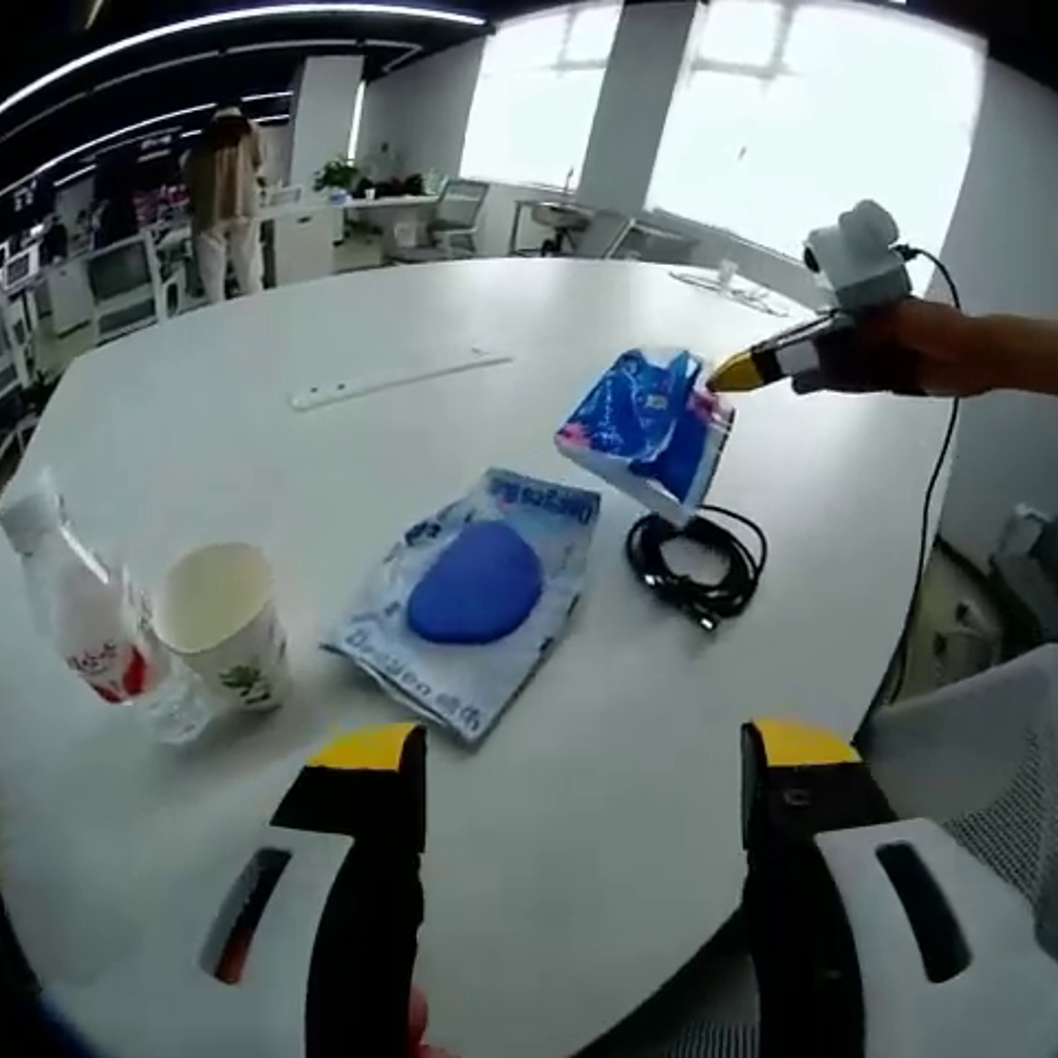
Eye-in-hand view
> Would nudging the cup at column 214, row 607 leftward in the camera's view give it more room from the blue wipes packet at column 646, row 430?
Yes.
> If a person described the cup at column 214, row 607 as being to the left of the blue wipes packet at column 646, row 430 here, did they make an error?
No.
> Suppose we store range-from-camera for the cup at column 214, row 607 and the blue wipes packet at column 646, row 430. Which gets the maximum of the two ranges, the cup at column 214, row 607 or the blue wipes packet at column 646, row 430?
The blue wipes packet.
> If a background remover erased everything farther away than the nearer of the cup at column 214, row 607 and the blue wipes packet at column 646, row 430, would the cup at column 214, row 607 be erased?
No.
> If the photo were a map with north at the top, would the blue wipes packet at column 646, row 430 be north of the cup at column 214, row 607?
Yes.
